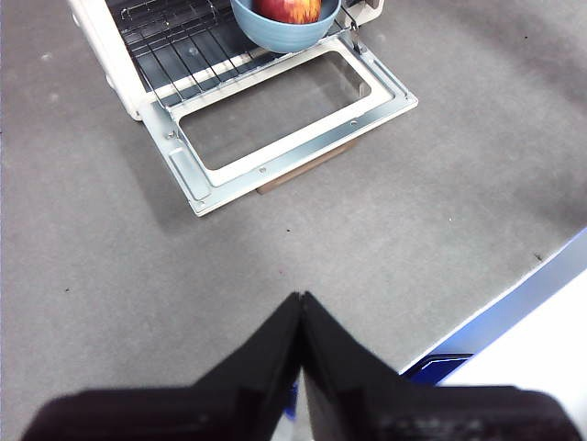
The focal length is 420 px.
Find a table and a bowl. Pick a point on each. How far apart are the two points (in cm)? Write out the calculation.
Table: at (111, 266), depth ~ 44.8 cm
Bowl: at (276, 35), depth ~ 44.7 cm
Difference in the image plane ~ 30.4 cm
Depth difference = 44.8 - 44.7 = 0.1 cm
Distance = sqrt(difference in the image plane**2 + depth difference**2) = sqrt(30.4**2 + 0.1**2) = 30.4 cm
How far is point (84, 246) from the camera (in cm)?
45.8
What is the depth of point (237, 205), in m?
0.481
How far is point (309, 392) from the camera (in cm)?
10.9
